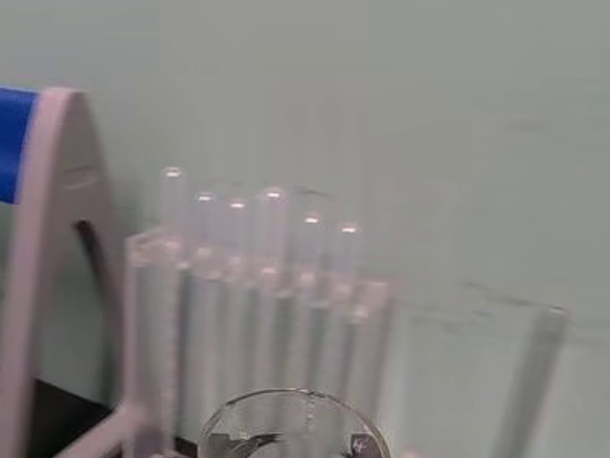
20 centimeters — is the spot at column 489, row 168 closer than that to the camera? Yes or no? no
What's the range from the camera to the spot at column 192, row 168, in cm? I'd estimate 44.5 centimeters.
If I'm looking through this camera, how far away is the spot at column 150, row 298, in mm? The camera is 410 millimeters from the spot at column 150, row 298.
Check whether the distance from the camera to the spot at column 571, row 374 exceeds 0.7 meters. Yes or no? no
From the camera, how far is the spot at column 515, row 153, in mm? It's roughly 355 millimeters from the lens.
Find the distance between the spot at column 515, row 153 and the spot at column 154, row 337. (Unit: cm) roughly 25.1 centimeters
